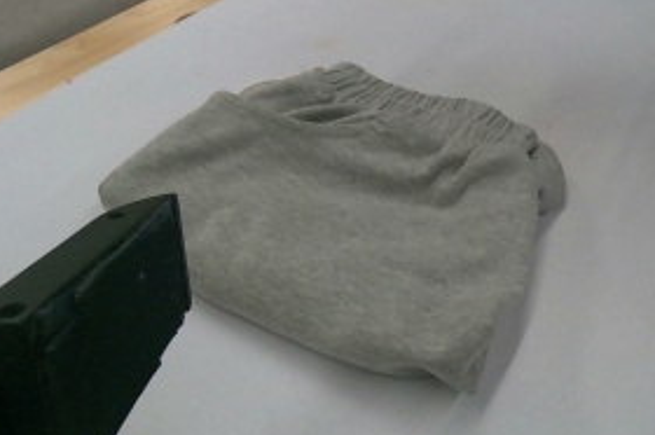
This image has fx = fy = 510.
The grey garment at (x=363, y=188) is approximately 8 in in width.
